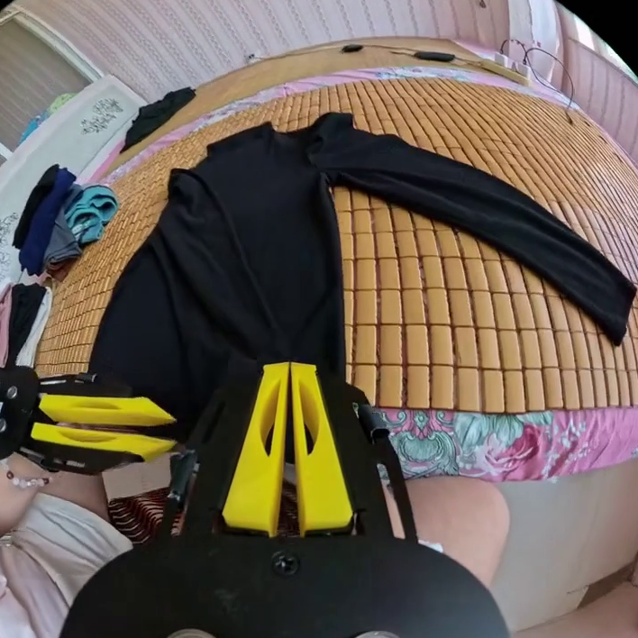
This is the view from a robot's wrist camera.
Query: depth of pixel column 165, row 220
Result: approx. 15.0 in
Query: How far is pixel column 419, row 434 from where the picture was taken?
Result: approx. 7.4 in
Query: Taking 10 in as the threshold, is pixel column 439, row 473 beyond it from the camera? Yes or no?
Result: no
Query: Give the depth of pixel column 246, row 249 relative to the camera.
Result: approx. 11.8 in
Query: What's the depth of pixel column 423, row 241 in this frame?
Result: approx. 9.9 in
